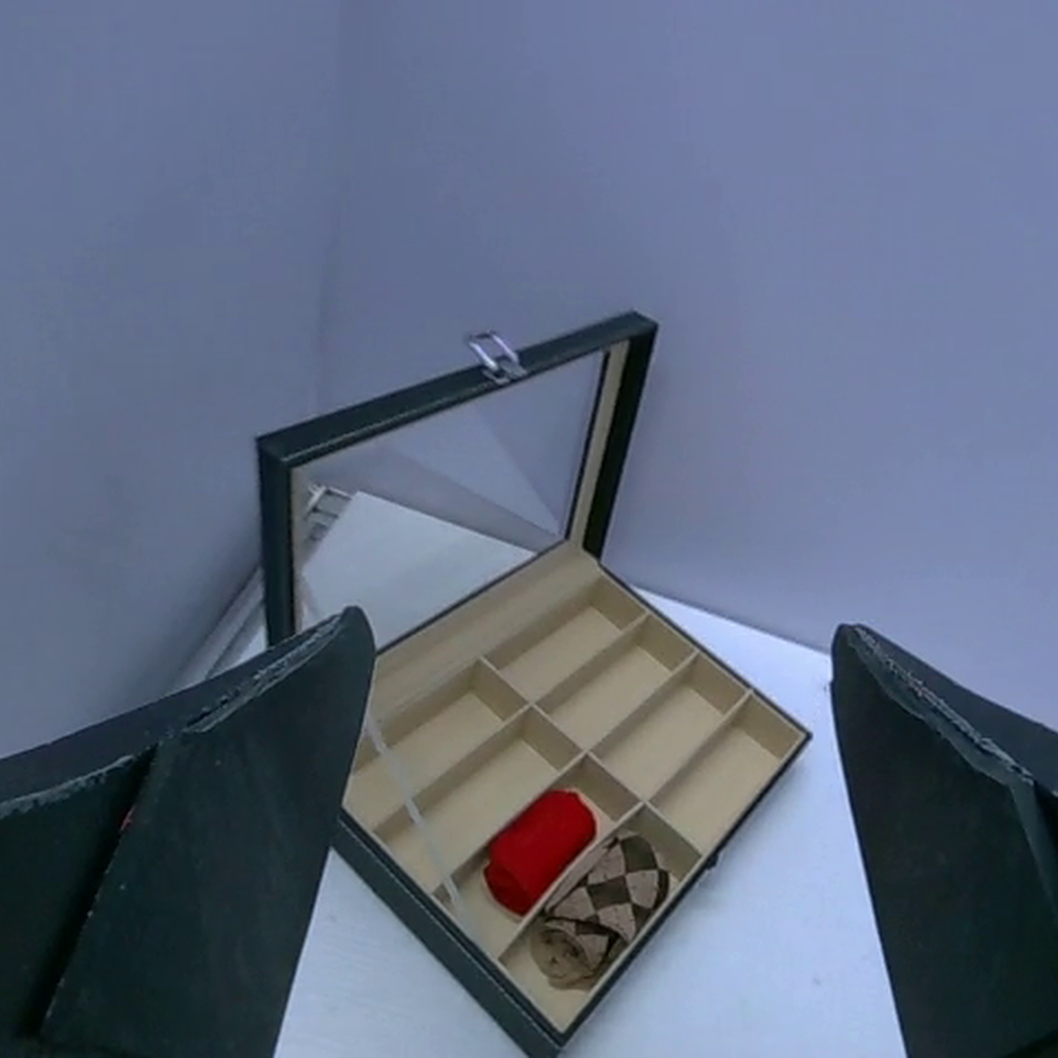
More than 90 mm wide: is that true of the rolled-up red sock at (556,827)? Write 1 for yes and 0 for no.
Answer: 0
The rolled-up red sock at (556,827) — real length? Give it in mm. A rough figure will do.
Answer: 87 mm
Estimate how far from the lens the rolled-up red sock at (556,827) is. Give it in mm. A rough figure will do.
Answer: 601 mm
